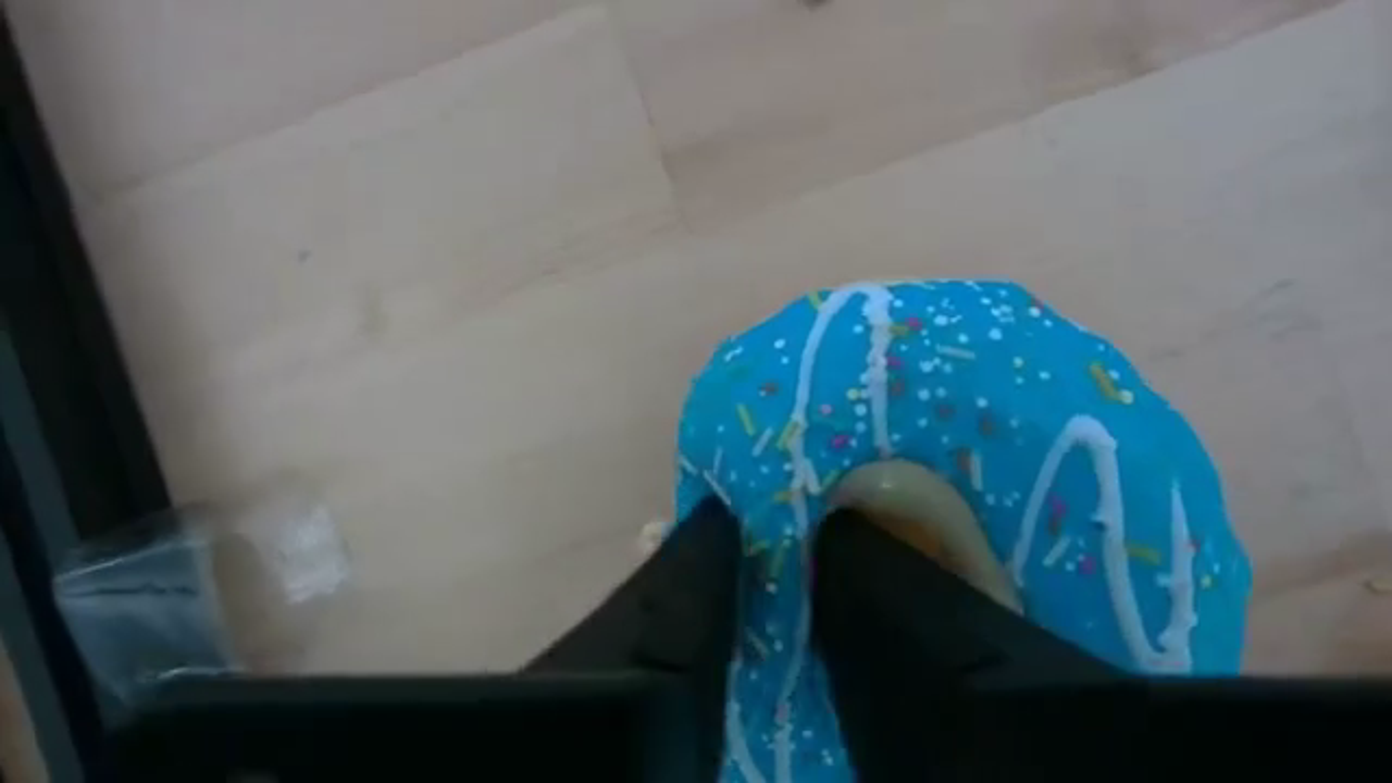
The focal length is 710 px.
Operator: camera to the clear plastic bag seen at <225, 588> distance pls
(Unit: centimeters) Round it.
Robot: about 14 centimetres
